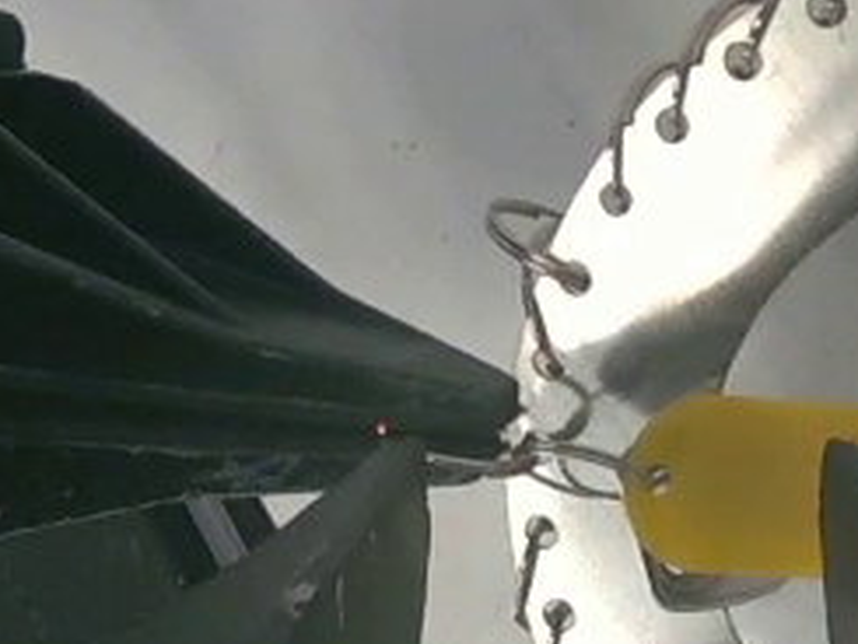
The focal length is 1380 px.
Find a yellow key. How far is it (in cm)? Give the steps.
Location: (719, 477)
Endpoints: (814, 404), (814, 575)
Apparent size = 575 - 404 = 171 px
True size ≈ 2.1 cm
Distance from the camera = focal length × true size / apparent size = 1380 × 2.1 / 171 = 16.9 cm
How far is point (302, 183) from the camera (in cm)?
27.3
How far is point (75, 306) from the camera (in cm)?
14.4
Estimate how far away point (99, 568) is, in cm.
33.3
